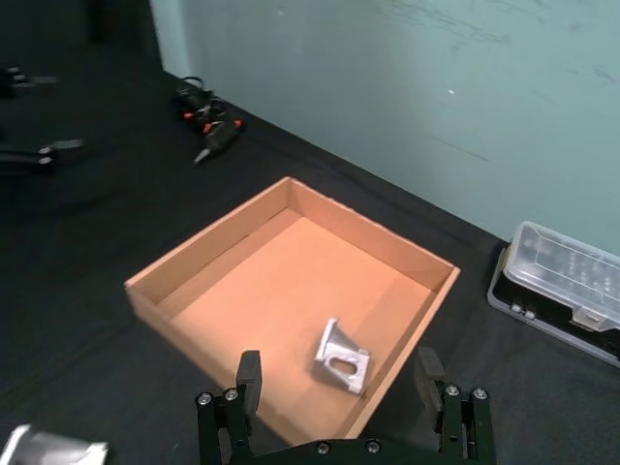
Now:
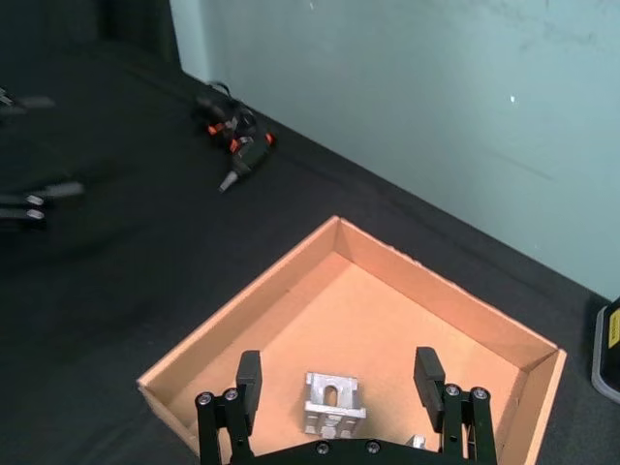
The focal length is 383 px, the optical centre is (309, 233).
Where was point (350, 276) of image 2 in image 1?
[299, 226]
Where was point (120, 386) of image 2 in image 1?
[111, 299]
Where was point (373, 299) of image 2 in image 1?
[318, 242]
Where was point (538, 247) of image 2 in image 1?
[482, 223]
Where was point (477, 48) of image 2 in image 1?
[419, 49]
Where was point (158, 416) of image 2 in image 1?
[141, 318]
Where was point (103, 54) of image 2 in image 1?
[91, 55]
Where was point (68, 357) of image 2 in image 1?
[68, 280]
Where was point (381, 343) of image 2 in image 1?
[321, 272]
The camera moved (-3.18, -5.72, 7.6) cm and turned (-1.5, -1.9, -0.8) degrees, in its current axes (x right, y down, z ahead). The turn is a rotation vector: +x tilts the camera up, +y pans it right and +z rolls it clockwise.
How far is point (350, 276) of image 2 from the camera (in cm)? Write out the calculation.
Match in image 1: (299, 226)
Lens distortion: small
Corrected for the turn = (299, 226) rotated by (1.5, 1.9, 0.8) degrees = (312, 216)
Parallax in y = 216 - 276 = -60 px
Pixels from centre = 216 - 233 = -17 px
Depth = (focal length × move down - pixels from centre × move ahead) / parallax = (383 × (-5.72) - (-17) × 7.6) / (-60) = (-2190.76 - (-129.2)) / (-60) = -2061.56 / (-60) = 34.4 cm
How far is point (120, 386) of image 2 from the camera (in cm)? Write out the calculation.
Match in image 1: (111, 299)
Lens distortion: small
Corrected for the turn = (111, 299) rotated by (1.5, 1.9, 0.8) degrees = (127, 285)
Parallax in y = 285 - 386 = -101 px
Pixels from centre = 285 - 233 = 52 px
Depth = (focal length × move down - pixels from centre × move ahead) / parallax = (383 × (-5.72) - 52 × 7.6) / (-101) = (-2190.76 - 395.2) / (-101) = -2585.96 / (-101) = 25.6 cm
